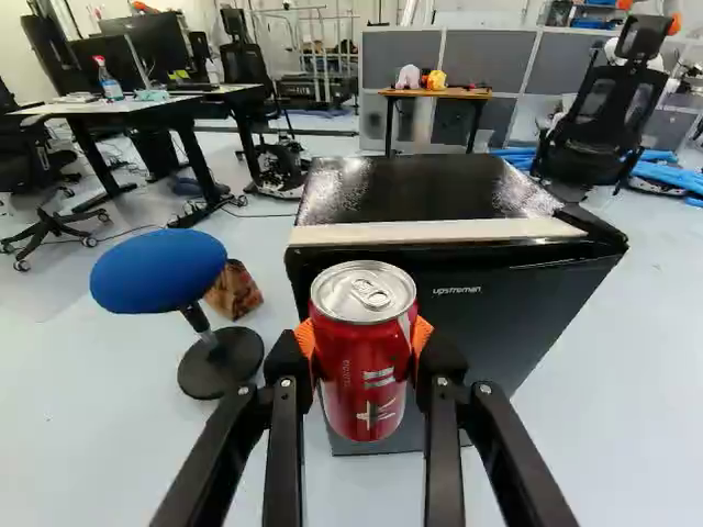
**how far the point at [657, 469] from the point at [665, 190]
Measure in m. Digits only.**
2.79

**how far the point at [436, 373] from the point at [424, 115]
Measure in m. Digits only.**
3.49

**how far the point at [538, 272] from the point at [280, 284]
Measure in m. Digits only.**
1.32

**Need to know how much deeper the point at [665, 190] is than the point at [657, 469]. Measure in m. Digits only.**
1.54

